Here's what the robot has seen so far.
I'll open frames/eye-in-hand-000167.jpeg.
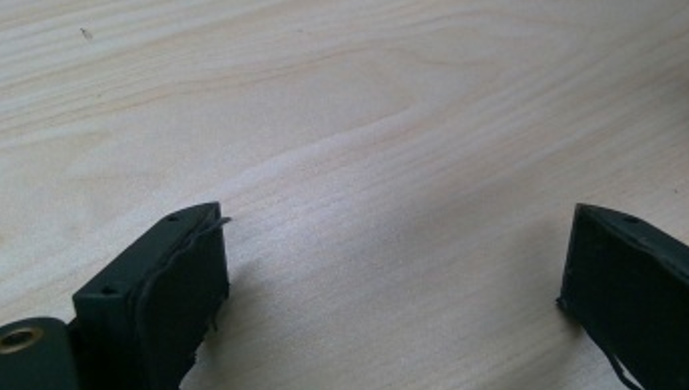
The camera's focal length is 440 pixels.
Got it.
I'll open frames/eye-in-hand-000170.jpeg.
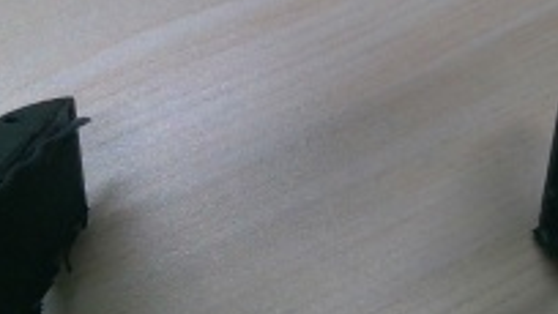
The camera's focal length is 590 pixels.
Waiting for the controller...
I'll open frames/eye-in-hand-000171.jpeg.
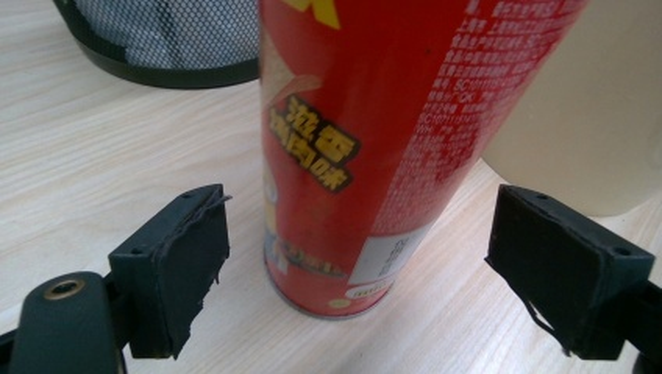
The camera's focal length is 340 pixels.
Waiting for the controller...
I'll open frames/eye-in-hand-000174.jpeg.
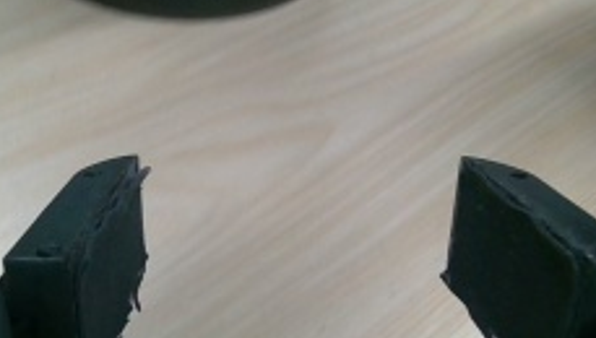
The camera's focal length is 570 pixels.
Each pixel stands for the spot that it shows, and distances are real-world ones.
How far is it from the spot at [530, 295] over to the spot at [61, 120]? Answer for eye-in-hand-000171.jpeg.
26.3 cm.

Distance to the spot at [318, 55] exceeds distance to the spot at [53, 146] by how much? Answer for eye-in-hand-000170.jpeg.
4.2 cm.

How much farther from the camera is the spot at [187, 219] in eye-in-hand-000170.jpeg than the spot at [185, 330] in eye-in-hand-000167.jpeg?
3.4 cm.

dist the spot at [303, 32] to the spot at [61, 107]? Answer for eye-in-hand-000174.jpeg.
11.6 cm.

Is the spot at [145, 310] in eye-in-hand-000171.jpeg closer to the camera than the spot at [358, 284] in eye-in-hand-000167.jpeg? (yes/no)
Yes.

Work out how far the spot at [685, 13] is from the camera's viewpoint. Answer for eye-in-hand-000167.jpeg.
15.3 cm.

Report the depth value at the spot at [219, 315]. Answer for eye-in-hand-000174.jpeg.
18.0 cm.

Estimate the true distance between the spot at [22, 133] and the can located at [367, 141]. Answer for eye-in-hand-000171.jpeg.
23.3 cm.

